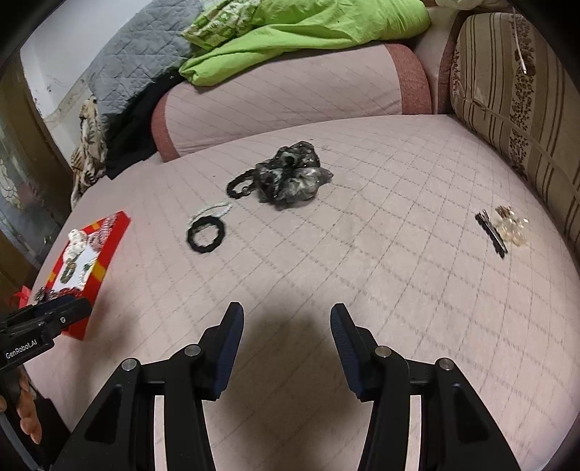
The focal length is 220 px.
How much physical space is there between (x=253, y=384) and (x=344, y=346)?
4.41 inches

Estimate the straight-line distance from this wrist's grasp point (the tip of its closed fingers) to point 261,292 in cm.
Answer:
8.4

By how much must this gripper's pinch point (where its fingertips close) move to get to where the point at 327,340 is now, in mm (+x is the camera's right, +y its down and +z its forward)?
(31, 36, 37)

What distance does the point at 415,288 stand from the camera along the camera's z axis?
0.170 metres

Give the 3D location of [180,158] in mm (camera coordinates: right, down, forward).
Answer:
(-292, -253, 527)

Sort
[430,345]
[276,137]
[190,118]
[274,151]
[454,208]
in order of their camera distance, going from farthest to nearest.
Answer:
[190,118], [276,137], [274,151], [454,208], [430,345]

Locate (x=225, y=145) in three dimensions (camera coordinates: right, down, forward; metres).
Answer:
(-0.148, -0.256, 0.487)

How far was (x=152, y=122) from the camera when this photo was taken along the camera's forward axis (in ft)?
1.687

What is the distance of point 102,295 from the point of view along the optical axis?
0.854 ft

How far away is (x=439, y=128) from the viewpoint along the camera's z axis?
33.7cm

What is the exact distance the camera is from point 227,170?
0.377 m

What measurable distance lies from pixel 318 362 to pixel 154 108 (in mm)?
772

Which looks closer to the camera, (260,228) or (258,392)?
(258,392)

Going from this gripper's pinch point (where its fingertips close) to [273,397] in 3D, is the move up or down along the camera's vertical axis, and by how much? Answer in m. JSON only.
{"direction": "down", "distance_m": 0.077}

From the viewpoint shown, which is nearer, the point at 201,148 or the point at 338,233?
the point at 338,233

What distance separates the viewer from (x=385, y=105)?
412mm

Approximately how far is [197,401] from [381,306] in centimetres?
15.8

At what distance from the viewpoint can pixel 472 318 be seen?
135mm

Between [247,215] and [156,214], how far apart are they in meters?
0.197

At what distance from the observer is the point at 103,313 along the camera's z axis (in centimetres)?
23.6

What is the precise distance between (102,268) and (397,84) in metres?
0.720

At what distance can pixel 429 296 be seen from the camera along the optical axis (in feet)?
0.532

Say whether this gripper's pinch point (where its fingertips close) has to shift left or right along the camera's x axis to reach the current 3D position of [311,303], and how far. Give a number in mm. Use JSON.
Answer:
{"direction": "right", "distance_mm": 21}

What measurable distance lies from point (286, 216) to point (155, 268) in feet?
0.628

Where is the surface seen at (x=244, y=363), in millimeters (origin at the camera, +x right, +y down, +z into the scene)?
(-35, 95, 168)

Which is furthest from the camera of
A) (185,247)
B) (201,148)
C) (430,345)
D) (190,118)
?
(201,148)

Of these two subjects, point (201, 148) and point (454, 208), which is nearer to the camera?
point (454, 208)
